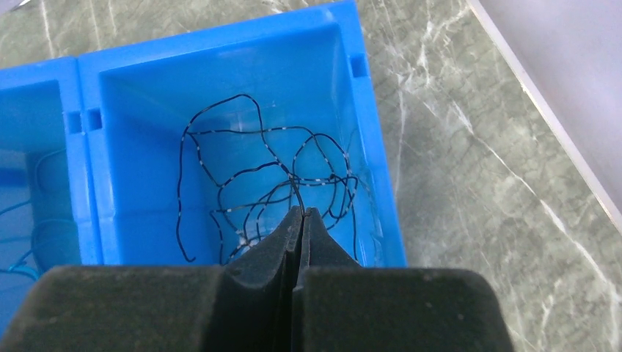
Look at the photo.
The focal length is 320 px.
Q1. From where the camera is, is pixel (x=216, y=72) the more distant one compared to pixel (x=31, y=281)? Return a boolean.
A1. False

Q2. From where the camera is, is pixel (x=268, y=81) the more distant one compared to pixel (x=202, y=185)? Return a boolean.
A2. False

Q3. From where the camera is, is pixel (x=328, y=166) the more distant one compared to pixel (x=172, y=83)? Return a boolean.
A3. True

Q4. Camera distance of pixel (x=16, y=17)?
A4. 11.5 in.

